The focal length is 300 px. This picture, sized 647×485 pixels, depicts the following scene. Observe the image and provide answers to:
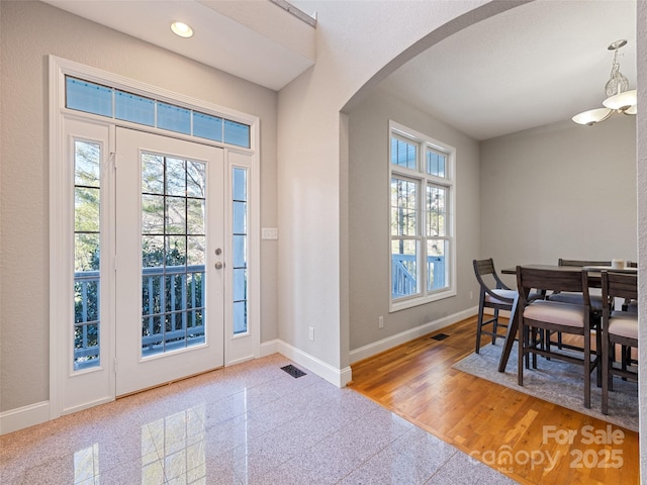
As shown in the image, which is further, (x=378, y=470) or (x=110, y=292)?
(x=110, y=292)

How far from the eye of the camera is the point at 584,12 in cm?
207

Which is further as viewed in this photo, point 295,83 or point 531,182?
point 531,182

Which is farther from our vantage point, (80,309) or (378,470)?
(80,309)

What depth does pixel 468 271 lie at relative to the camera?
446cm

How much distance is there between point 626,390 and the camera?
225 centimetres

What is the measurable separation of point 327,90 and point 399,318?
2.45 m

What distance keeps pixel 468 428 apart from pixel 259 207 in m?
2.38

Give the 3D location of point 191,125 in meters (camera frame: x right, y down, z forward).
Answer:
(-1.13, -1.00, 2.53)

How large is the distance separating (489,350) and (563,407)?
1042 millimetres

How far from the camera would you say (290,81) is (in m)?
2.85

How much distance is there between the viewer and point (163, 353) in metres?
2.39

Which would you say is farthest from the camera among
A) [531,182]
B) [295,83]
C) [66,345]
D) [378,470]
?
[531,182]

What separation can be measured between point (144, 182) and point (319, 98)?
159cm

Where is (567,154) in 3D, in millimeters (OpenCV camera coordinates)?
(3271, -1185, 3961)

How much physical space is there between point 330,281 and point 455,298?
2556 millimetres

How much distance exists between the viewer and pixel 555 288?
7.29ft

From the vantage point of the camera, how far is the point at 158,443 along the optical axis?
1708mm

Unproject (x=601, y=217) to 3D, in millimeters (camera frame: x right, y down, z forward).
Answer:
(3528, -315, 3758)

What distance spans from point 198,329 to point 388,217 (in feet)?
7.19

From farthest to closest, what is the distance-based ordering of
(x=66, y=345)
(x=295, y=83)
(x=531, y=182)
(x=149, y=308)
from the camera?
(x=531, y=182) → (x=295, y=83) → (x=149, y=308) → (x=66, y=345)

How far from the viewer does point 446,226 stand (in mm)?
4238

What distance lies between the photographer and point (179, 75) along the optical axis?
2.44 meters
